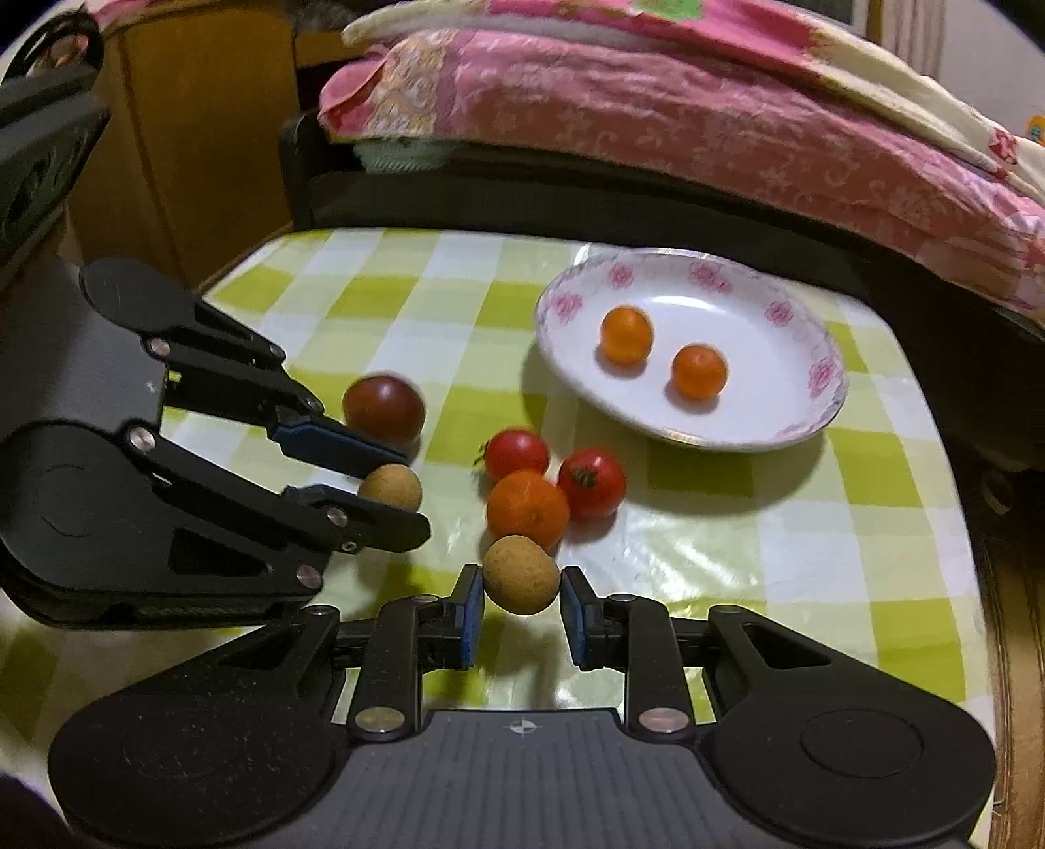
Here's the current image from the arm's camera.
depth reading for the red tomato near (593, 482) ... 19.4 cm
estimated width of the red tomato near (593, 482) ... 2.7 cm
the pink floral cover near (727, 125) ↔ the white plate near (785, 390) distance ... 21.3 cm
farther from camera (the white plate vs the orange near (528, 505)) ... the white plate
